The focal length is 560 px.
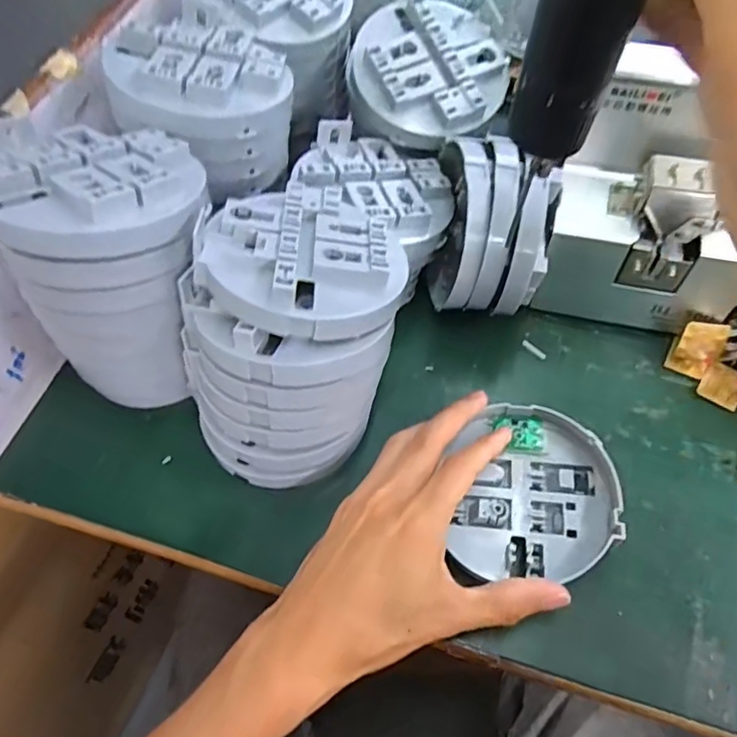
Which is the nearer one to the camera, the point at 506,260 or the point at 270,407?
the point at 270,407

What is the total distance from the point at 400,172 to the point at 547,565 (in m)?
0.253

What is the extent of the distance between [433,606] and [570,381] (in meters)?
0.182

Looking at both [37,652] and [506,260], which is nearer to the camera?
[506,260]

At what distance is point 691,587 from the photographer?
0.299 meters

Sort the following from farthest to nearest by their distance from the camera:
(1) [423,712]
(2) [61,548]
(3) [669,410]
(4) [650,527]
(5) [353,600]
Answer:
(1) [423,712]
(2) [61,548]
(3) [669,410]
(4) [650,527]
(5) [353,600]

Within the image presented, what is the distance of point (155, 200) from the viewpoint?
271 millimetres

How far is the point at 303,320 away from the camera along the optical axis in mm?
260

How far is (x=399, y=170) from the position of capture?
0.370m

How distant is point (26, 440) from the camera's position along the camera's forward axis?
365mm

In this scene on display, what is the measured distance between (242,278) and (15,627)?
54.6 centimetres

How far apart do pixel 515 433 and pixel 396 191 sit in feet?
0.544

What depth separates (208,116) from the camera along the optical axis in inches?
12.09

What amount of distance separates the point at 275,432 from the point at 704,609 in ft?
0.807

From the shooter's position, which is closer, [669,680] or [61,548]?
[669,680]

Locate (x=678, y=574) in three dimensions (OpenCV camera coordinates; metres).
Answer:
(0.172, 0.114, 0.304)

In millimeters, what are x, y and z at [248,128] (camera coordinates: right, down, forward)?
(-67, -134, 323)

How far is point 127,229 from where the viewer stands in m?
0.262

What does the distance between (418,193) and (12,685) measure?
0.664 m

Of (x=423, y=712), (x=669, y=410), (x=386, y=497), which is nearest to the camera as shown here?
(x=386, y=497)

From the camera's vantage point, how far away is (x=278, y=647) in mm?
258

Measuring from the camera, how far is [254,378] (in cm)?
26.7

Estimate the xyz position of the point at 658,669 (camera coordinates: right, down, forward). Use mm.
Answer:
(148, 154, 278)
